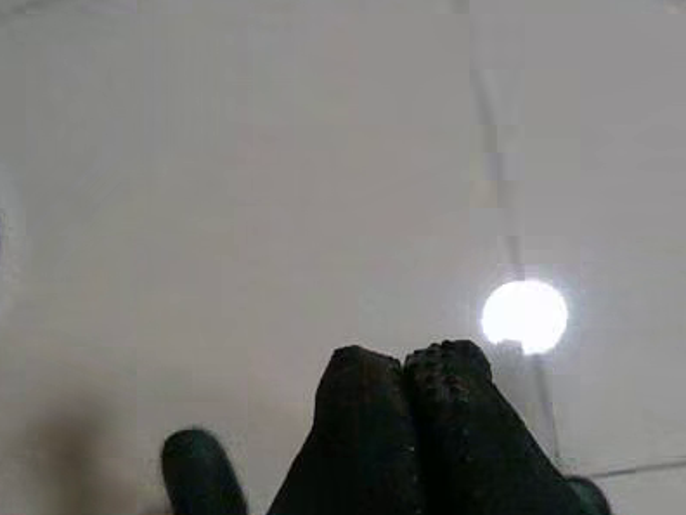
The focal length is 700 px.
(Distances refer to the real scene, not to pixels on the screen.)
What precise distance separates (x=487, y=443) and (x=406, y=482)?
0.011 metres

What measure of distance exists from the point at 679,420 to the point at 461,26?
39.9 cm

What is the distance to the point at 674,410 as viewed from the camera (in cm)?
56.9

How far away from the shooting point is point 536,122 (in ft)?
2.053

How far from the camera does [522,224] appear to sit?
61.7 centimetres

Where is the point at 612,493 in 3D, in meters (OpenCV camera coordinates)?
(0.231, 0.201, 0.572)

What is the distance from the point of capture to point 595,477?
0.577 meters

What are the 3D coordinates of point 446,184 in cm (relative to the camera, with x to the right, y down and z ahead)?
(9.5, -6.6, 63.9)

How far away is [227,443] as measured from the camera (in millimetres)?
652

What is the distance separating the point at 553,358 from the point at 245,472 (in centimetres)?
30.3

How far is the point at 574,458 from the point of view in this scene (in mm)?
582

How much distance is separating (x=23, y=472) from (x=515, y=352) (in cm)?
51.3

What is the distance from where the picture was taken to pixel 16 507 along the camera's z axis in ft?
2.317

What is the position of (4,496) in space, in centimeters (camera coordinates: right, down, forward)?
(-35.3, 24.9, 71.1)

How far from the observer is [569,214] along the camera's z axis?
1.999ft

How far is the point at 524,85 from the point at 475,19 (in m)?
0.077

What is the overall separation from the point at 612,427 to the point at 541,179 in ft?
0.737

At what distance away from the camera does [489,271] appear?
0.619 m
